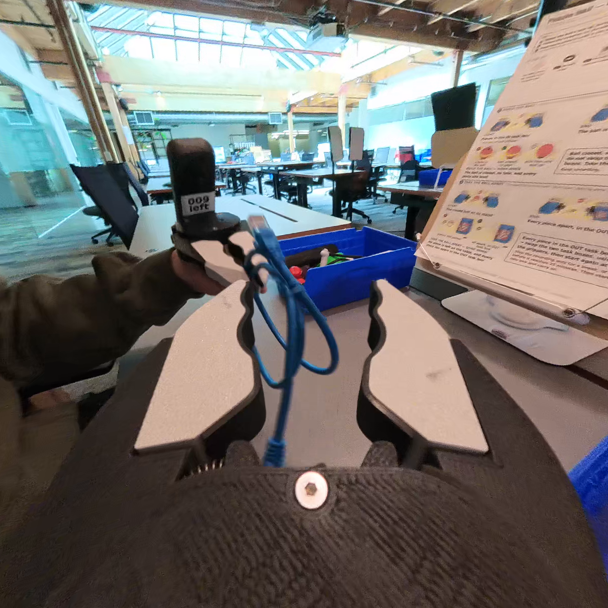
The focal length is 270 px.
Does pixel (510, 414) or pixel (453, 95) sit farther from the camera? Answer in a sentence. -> Of pixel (510, 414) and pixel (453, 95), the one sitting further away is pixel (453, 95).
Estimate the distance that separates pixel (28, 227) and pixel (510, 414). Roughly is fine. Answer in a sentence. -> The direct distance between pixel (28, 227) and pixel (510, 414) works out to 611 cm.
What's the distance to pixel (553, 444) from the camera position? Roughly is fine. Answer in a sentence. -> The z-distance from the camera to pixel (553, 444) is 29 cm.
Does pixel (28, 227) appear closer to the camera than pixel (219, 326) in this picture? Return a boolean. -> false
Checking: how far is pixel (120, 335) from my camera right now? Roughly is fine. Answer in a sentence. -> The z-distance from the camera to pixel (120, 335) is 40 cm.
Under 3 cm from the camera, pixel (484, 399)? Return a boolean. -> false
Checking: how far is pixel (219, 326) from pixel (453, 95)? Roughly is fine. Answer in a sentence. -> The actual distance between pixel (219, 326) and pixel (453, 95) is close to 215 cm.
